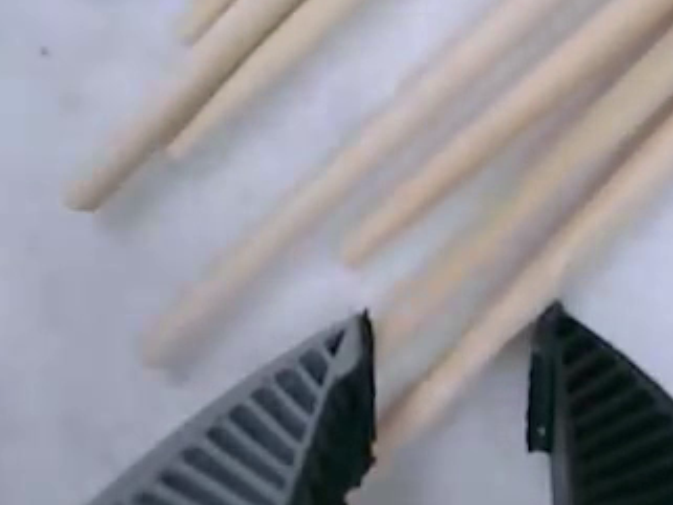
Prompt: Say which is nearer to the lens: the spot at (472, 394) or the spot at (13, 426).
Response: The nearer one is the spot at (472, 394).

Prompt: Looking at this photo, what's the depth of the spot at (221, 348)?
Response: The camera is 6.2 inches from the spot at (221, 348).

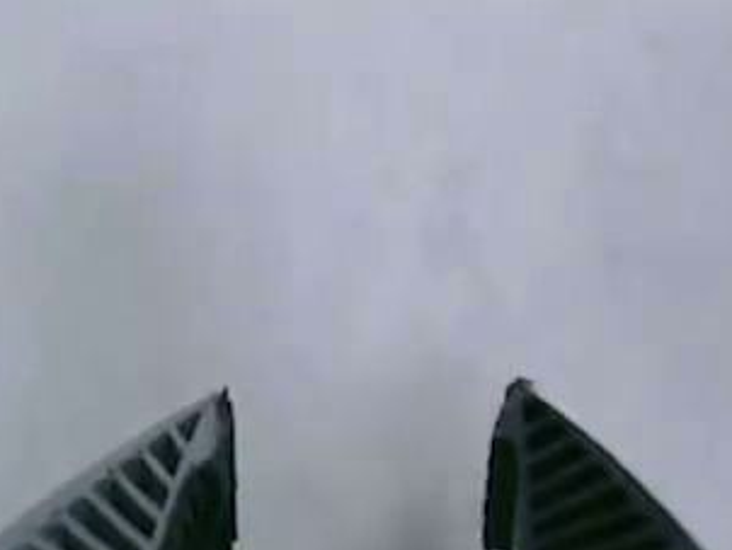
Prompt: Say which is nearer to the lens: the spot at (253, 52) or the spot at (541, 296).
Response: The nearer one is the spot at (541, 296).

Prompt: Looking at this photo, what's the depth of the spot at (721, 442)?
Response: The camera is 6.2 inches from the spot at (721, 442).

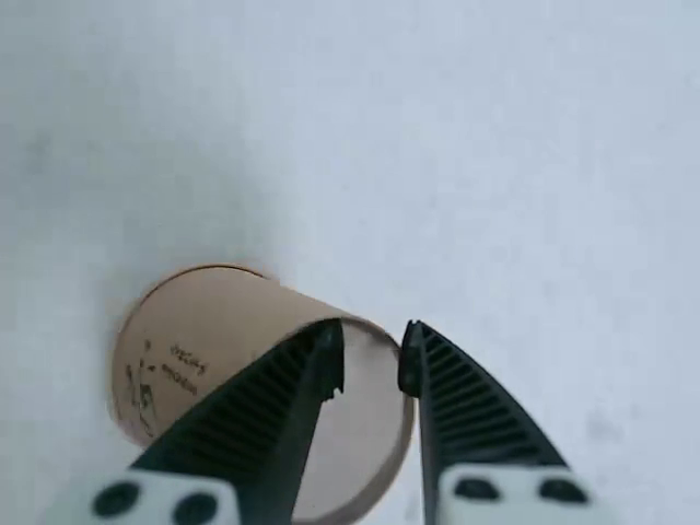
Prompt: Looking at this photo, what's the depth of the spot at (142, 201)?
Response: The camera is 7.4 inches from the spot at (142, 201).

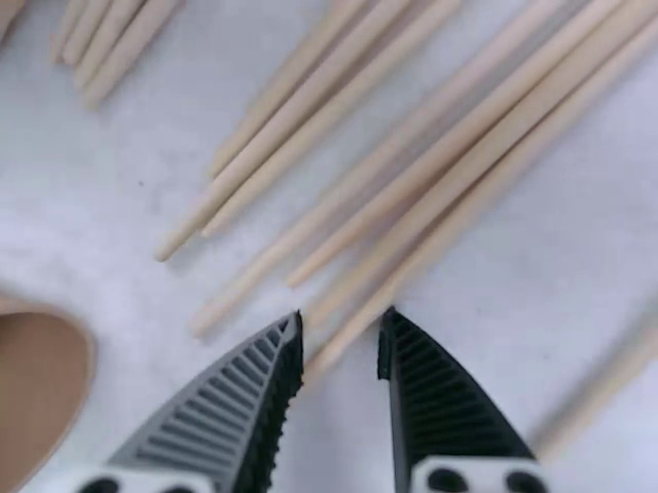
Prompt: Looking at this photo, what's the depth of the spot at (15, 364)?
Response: The camera is 7.0 inches from the spot at (15, 364).

